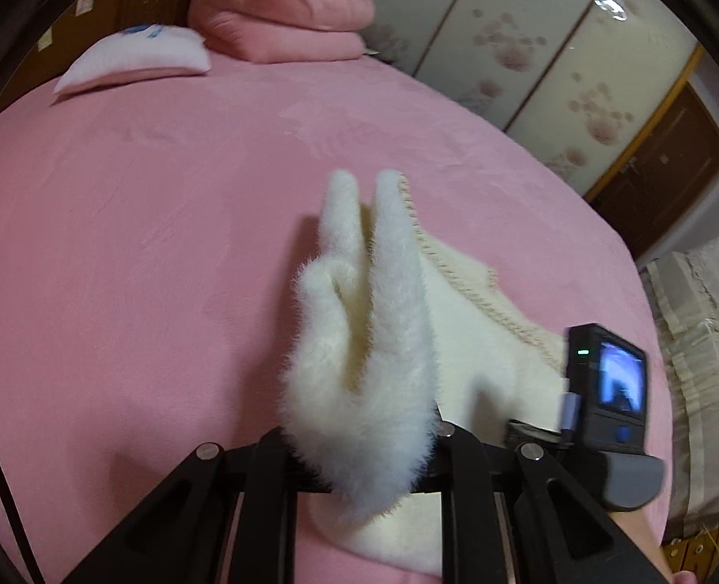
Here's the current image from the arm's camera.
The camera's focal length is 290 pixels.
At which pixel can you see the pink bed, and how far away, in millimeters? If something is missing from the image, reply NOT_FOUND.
x=152, y=225, 223 mm
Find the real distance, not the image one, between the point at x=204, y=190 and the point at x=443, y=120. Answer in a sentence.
The Euclidean distance from the point at x=204, y=190 to the point at x=443, y=120 measures 740 mm.
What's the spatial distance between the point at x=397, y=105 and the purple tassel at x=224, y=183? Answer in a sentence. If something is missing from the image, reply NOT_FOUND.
NOT_FOUND
